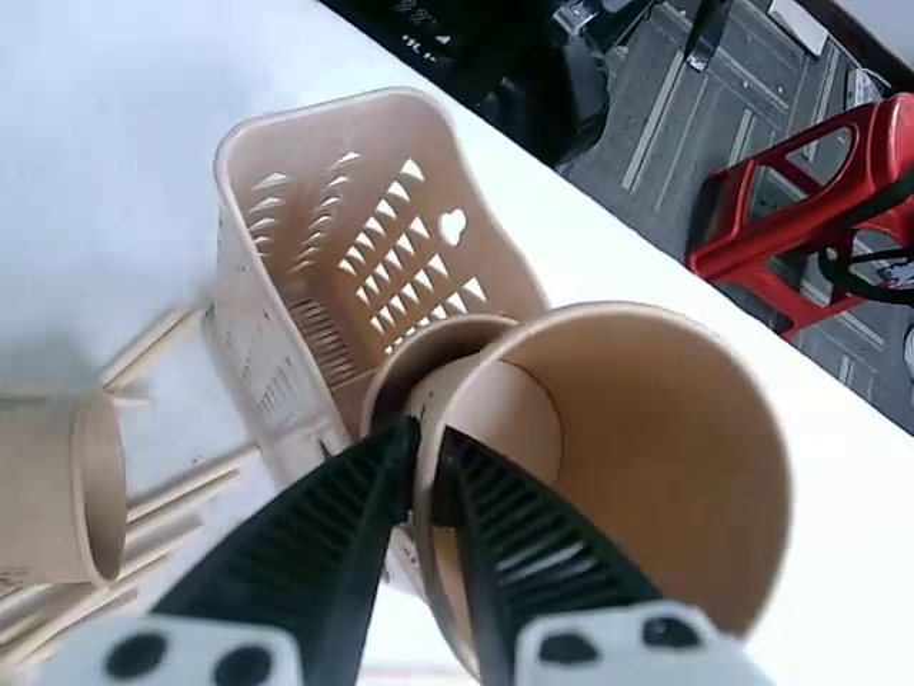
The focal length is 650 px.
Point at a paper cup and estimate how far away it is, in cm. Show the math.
Pixel: (62, 468)
Endpoints: (63, 396), (63, 580)
Apparent span = 580 − 396 = 184 px
Real span ≈ 6.4 cm
Depth = focal length × real span ÷ apparent span = 650 × 6.4 ÷ 184 = 22.6 cm
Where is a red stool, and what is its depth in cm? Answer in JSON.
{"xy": [880, 127], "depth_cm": 96.5}
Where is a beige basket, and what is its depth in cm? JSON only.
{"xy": [360, 236], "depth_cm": 27.8}
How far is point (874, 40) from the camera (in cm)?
171.1
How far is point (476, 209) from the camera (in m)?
0.211
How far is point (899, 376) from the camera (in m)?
1.485
